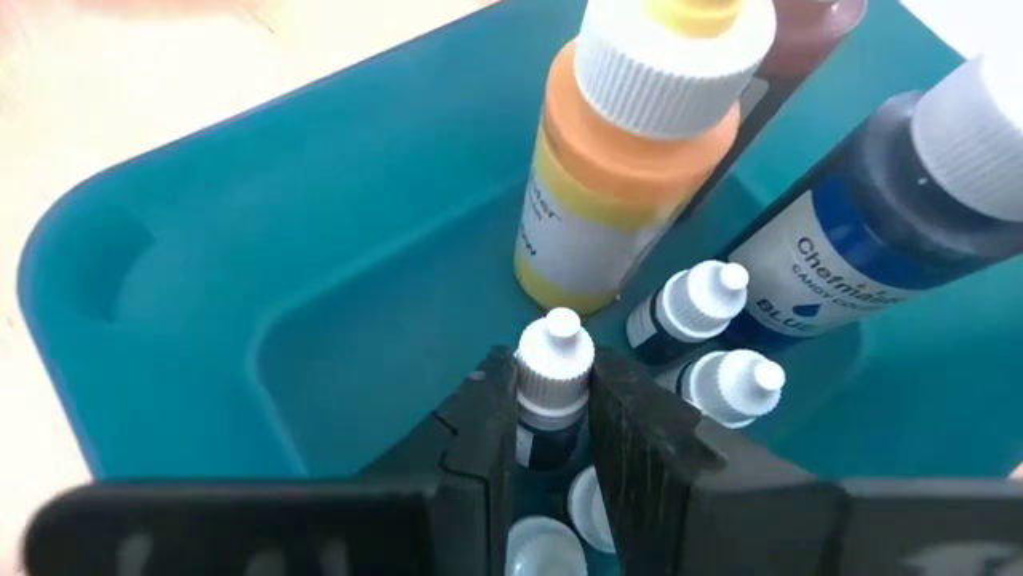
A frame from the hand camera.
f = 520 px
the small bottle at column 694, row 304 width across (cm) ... 1.6
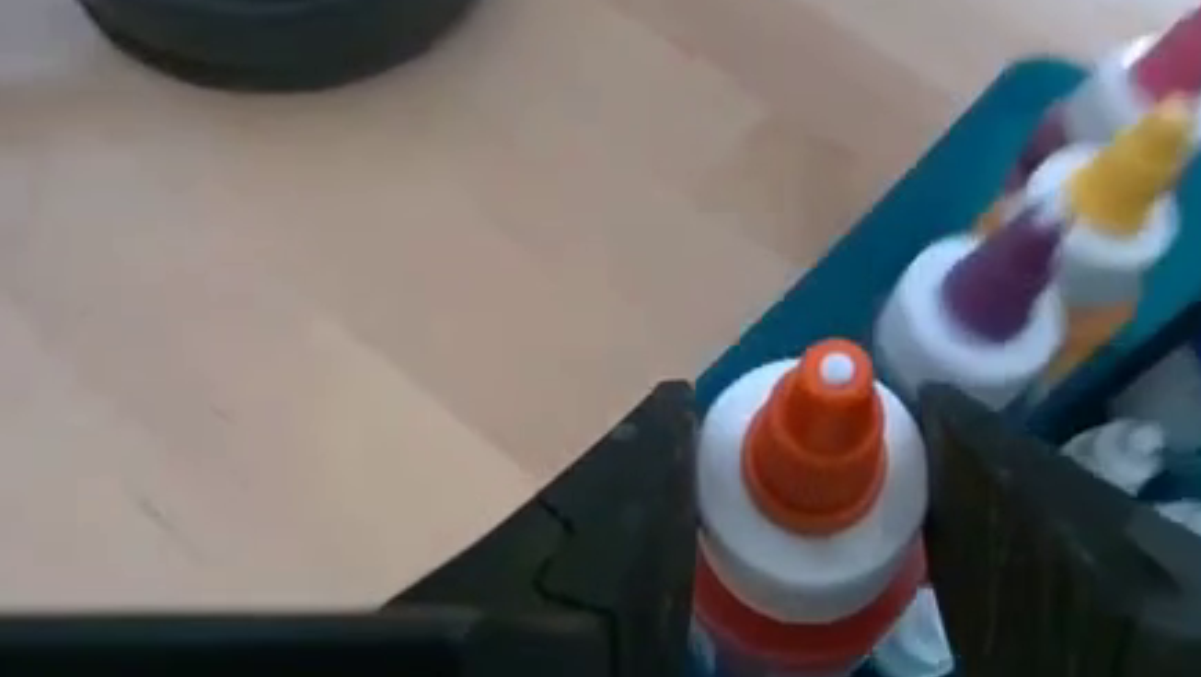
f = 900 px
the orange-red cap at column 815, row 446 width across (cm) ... 1.5
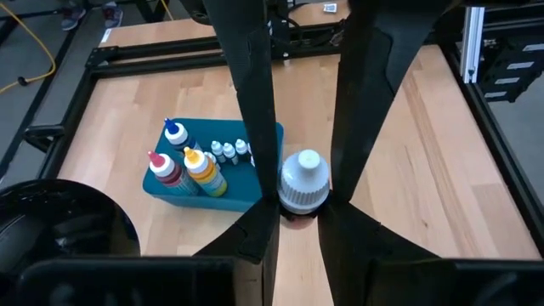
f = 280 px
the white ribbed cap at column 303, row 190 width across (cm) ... 1.5
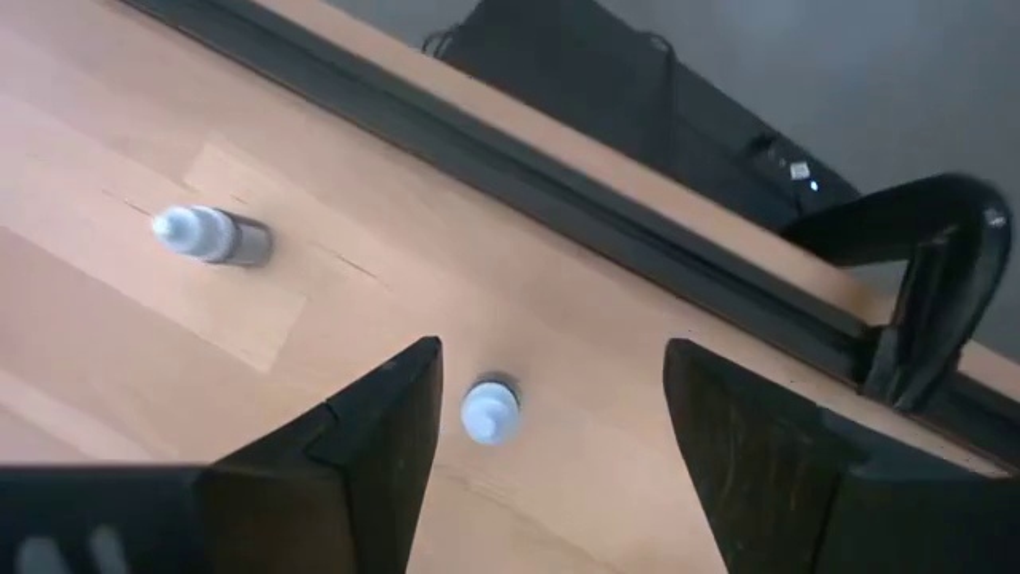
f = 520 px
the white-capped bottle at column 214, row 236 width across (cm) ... 1.8
